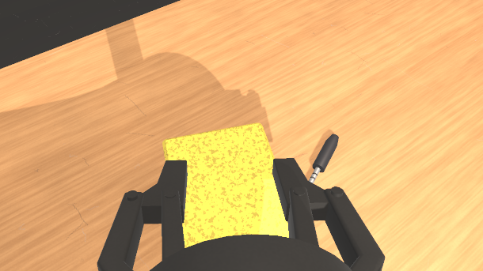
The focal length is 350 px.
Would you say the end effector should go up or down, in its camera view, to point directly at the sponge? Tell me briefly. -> Down, as the camera sees it.
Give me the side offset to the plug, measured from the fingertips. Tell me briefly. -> Close to 2.7 inches to the right.
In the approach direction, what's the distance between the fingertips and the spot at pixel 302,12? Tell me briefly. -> About 8.4 inches.
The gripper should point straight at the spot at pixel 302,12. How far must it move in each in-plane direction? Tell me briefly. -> 3.3 inches to the right and 1.2 inches up.
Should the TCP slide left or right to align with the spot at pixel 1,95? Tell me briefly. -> Left, I think.
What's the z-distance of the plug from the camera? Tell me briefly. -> The plug sits about 9.5 inches away.
